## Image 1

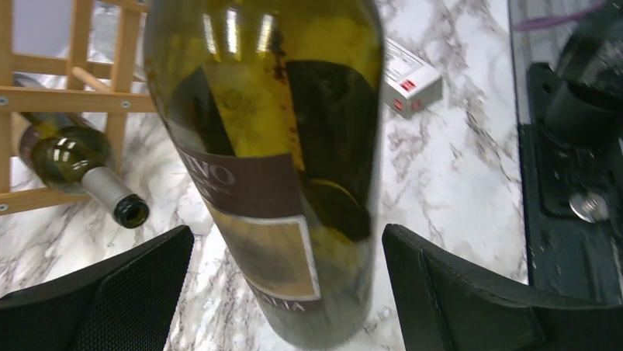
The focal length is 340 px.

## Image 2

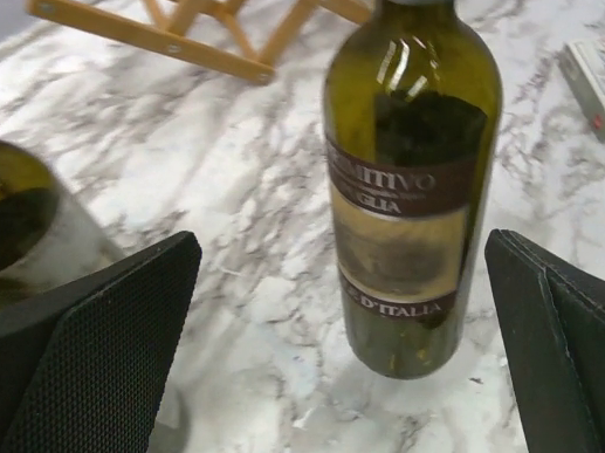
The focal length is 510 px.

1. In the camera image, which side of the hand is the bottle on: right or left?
right
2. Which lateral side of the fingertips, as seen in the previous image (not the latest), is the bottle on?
left
